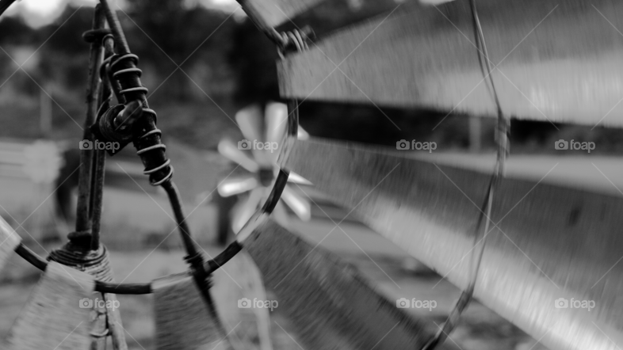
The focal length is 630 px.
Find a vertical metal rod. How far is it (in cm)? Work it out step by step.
Pixel: (88, 133)
Edges: (81, 230), (100, 7)
Span in the image = √((100 − 81)² + (230 − 7)²) = 224 px
Real span ≈ 14.0 cm
Depth = focal length × real span ÷ span in the image = 630 × 14.0 ÷ 224 = 39.4 cm
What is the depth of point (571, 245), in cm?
32.2
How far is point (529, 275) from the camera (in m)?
0.324
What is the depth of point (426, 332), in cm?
34.1
